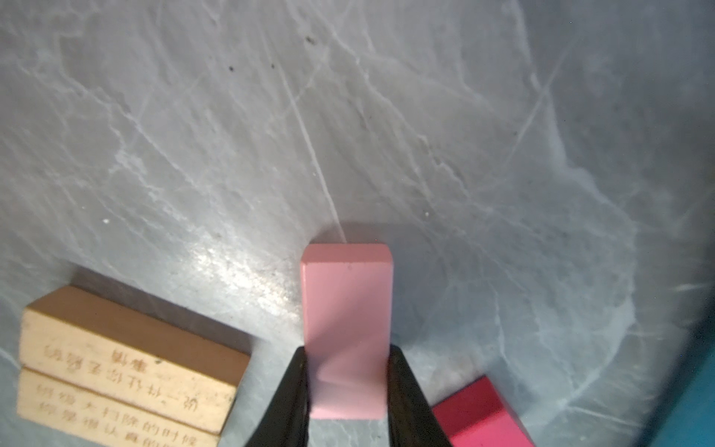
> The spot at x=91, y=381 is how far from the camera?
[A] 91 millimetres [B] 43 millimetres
[A] 91 millimetres
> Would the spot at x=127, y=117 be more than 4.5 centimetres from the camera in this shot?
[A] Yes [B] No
[A] Yes
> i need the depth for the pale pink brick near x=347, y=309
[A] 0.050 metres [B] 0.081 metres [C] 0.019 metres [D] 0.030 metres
[B] 0.081 metres
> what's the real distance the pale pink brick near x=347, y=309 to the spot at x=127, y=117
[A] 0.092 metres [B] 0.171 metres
[A] 0.092 metres
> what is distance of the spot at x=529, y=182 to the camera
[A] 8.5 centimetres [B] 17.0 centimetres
[A] 8.5 centimetres
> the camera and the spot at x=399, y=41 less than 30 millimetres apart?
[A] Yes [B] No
[B] No
